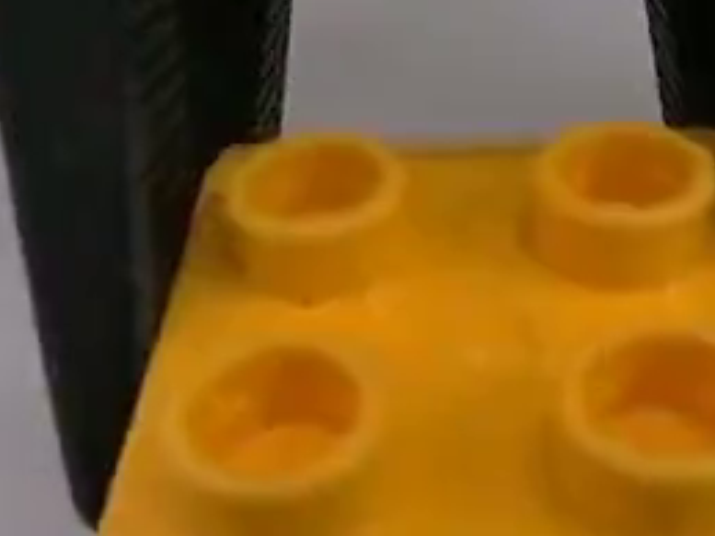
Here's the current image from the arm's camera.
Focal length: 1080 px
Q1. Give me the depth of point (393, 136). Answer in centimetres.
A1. 16.3 cm

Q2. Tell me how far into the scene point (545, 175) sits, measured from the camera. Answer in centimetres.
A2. 6.5 cm

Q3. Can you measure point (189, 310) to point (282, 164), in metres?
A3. 0.011 m

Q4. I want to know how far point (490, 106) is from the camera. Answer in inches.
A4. 6.6 in

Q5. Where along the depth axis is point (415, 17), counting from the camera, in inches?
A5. 7.2 in

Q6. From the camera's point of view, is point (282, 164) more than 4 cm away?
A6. yes

